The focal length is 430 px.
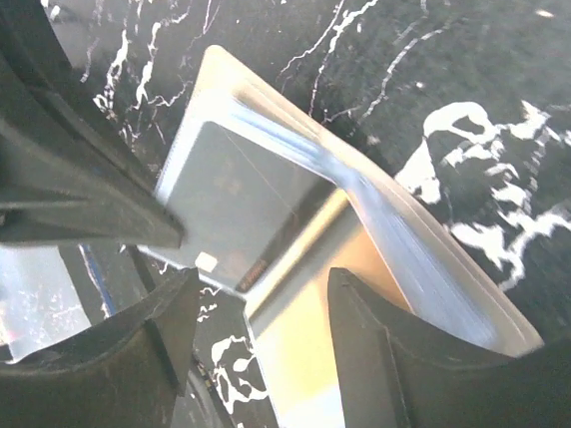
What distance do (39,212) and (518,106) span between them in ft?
0.589

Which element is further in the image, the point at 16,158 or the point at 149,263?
the point at 149,263

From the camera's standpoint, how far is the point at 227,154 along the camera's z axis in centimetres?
16.3

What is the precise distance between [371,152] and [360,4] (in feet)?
0.175

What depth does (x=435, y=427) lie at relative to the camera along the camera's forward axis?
0.058 metres

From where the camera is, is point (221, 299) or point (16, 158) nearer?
point (16, 158)

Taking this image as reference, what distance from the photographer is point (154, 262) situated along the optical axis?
0.975 feet

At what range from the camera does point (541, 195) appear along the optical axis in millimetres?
128

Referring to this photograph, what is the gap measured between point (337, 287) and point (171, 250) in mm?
95

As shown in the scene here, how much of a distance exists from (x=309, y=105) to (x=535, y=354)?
0.153m

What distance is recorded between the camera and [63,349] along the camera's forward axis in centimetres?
7.7

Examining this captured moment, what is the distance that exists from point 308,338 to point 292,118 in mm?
82

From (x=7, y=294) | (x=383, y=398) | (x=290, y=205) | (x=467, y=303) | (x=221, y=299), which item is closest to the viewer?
(x=383, y=398)

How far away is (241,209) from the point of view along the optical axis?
0.577 feet

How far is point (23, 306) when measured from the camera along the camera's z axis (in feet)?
1.866

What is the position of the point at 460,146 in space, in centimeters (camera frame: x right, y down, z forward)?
(5.6, -2.2, 14.2)

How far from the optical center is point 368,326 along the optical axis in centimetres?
9.1

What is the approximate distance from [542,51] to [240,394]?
0.218 metres

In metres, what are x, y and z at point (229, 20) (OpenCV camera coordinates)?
(-0.027, -0.093, 0.207)

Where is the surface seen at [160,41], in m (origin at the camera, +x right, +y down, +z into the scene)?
(-0.073, -0.100, 0.249)

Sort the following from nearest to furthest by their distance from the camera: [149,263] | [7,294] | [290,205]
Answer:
[290,205] < [149,263] < [7,294]

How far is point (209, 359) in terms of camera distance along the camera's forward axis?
0.867 ft

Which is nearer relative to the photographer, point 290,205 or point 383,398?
point 383,398
